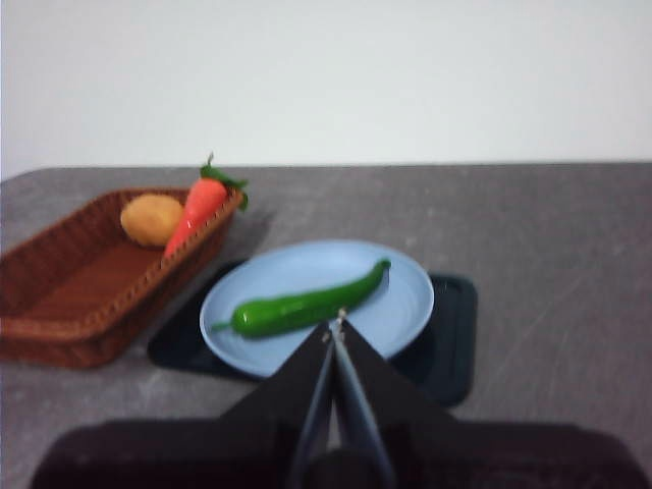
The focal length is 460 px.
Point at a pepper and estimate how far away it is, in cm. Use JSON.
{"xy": [307, 307], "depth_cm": 37.5}
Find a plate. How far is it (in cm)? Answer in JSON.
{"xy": [408, 295], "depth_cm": 40.3}
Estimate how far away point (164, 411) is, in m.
0.332
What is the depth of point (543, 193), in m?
0.599
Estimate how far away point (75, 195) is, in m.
0.770
